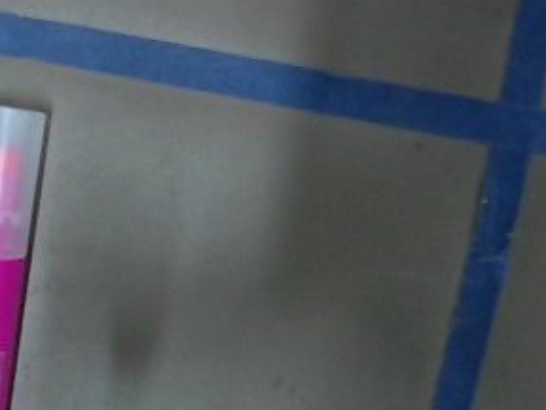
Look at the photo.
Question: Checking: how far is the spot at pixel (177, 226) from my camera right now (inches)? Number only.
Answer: 8.5

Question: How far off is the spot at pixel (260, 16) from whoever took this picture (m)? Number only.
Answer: 0.212

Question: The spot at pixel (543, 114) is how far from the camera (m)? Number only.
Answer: 0.217

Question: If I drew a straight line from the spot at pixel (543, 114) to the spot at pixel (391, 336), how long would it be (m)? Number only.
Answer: 0.064

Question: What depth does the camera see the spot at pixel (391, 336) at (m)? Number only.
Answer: 0.221

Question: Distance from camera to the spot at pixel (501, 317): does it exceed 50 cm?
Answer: No.

